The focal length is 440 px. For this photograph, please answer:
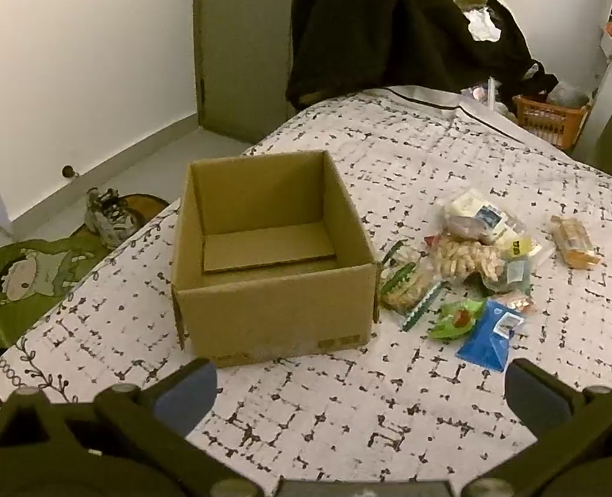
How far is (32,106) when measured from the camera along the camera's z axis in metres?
1.117

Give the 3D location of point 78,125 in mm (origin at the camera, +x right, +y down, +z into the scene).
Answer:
(-773, -406, 1300)

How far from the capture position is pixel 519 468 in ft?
0.195

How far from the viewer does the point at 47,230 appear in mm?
1265

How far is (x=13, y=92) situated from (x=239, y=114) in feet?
2.908

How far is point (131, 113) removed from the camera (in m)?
1.479

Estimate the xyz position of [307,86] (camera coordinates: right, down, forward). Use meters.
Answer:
(-0.003, -0.328, 0.853)

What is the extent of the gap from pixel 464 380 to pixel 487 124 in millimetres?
553

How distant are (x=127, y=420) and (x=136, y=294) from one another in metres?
0.387

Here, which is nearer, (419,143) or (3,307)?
(419,143)

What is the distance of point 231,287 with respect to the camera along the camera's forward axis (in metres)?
0.313

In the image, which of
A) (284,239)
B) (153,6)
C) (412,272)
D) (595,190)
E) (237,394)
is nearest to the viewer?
(237,394)

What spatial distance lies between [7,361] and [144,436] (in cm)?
40.3

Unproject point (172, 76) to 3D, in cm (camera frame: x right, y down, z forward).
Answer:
(-53.4, -66.6, 157.7)

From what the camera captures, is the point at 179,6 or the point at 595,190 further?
the point at 179,6

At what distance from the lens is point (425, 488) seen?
0.189 feet

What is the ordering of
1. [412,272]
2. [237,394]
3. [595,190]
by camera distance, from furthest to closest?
[595,190]
[412,272]
[237,394]

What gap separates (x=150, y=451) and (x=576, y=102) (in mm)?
917

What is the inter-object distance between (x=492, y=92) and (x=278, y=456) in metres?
0.830

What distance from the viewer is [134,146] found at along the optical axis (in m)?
1.540

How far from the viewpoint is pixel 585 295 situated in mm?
411

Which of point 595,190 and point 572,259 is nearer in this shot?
point 572,259

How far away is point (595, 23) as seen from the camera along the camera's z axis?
842 mm
